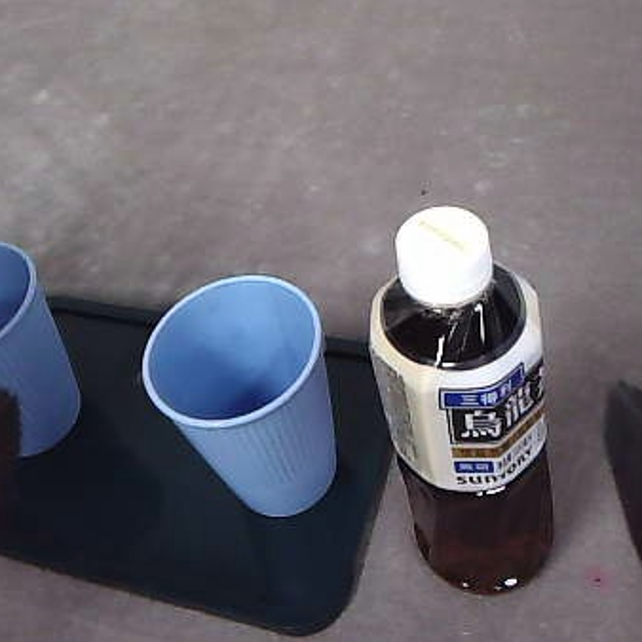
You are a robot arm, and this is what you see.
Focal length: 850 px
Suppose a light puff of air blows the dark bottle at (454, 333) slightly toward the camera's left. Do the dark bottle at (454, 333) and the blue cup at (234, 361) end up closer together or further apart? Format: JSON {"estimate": "closer together"}
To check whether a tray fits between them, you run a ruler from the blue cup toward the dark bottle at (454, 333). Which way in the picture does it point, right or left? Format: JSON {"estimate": "right"}
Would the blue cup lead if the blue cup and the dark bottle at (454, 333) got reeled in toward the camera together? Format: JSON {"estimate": "no"}
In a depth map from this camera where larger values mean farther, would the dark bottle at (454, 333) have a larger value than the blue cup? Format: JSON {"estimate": "no"}
